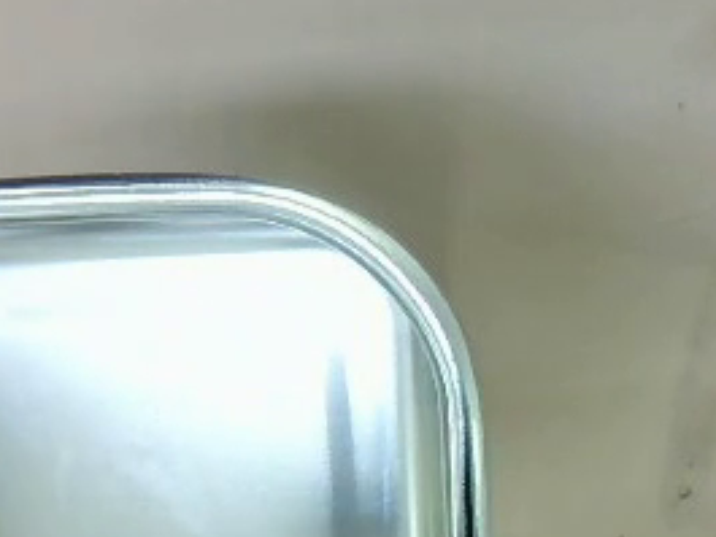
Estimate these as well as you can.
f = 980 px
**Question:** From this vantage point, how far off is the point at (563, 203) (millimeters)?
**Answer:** Somewhere near 286 millimeters.

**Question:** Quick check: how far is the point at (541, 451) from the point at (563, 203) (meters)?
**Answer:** Around 0.078 meters.

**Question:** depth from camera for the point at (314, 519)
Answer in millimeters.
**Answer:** Close to 285 millimeters.

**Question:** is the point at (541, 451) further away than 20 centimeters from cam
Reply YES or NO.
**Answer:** YES

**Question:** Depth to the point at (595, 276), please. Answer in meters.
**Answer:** 0.289 meters from the camera.

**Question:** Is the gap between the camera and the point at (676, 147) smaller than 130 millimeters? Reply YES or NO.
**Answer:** NO

